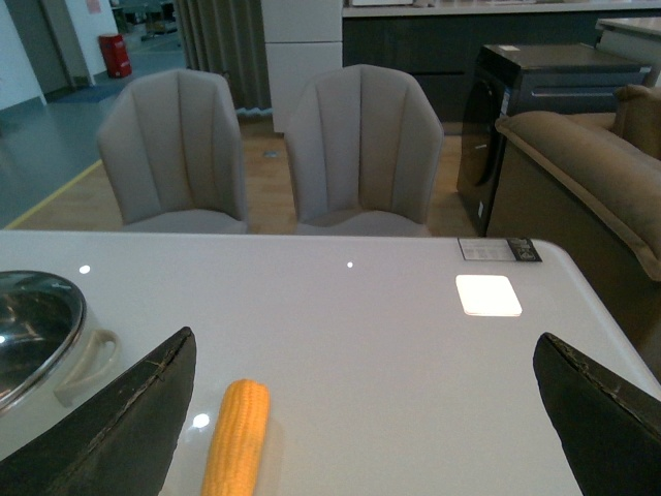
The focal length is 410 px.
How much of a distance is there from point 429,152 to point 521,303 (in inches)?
24.90

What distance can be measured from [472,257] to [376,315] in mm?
239

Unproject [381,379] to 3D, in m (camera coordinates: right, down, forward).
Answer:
(0.064, 0.161, 0.521)

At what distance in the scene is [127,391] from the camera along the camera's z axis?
0.075 meters

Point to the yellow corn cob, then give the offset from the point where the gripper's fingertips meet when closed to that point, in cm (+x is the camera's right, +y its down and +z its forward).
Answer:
(235,439), offset (-9.8, 15.5, 28.8)

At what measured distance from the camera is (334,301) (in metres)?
0.657

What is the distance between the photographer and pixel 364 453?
434mm

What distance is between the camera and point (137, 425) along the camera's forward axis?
7.4cm

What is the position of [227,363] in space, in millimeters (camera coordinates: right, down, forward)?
(-136, 145, 542)

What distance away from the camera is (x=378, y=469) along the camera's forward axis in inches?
16.53

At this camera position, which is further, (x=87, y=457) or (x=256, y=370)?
(x=256, y=370)

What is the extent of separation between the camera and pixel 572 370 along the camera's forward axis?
3.37 inches

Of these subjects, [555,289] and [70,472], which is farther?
[555,289]

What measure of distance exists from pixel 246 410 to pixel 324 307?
254mm

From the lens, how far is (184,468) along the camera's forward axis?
1.352ft

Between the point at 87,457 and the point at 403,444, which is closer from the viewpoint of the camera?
the point at 87,457

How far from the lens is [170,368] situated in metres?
0.085

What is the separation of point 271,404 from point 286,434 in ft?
0.147
